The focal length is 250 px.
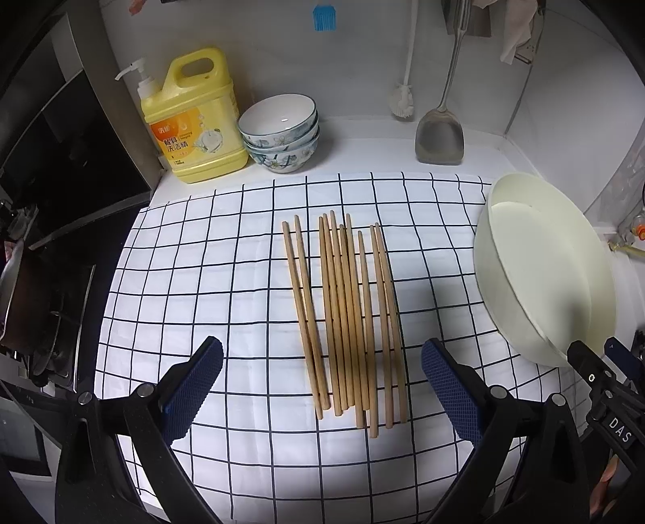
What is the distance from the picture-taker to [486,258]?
0.233 metres

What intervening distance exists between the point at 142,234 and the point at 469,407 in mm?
438

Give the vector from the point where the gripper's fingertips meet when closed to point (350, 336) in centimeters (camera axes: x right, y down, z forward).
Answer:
(2.8, 3.4, 11.7)

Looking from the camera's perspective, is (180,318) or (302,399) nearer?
(302,399)

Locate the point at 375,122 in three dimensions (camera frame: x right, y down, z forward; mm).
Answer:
(96, -268, 387)

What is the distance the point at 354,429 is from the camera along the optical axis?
20.4 centimetres

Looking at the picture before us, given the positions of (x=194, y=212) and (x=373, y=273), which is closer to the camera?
(x=373, y=273)

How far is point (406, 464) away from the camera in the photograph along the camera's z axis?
0.180 m

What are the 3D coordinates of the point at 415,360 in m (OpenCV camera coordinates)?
(0.098, 0.096, 0.234)

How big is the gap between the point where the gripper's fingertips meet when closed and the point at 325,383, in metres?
0.124

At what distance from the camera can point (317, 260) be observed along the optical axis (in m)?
0.293

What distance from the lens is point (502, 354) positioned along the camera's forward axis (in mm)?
226

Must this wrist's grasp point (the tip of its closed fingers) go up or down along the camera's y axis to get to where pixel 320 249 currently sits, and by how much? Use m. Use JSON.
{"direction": "up", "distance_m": 0.059}

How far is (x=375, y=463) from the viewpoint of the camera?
0.184 metres

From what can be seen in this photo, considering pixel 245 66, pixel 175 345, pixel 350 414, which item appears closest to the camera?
pixel 350 414

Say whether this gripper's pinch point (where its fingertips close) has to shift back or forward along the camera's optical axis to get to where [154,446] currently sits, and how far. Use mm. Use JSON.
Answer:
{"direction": "back", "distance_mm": 90}

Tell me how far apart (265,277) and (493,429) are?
26.7 cm

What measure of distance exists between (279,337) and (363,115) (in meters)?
0.388

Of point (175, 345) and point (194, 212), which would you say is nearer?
point (175, 345)

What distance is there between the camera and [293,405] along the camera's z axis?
0.711ft

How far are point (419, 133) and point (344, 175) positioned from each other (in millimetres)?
151

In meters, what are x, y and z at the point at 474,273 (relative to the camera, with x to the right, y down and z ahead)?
(0.195, 0.005, 0.276)

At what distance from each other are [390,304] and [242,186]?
10.37 inches

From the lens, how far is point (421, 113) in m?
0.364

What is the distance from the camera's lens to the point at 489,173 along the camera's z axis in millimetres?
375

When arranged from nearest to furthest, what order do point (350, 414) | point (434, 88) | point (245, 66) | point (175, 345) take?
point (350, 414), point (175, 345), point (245, 66), point (434, 88)
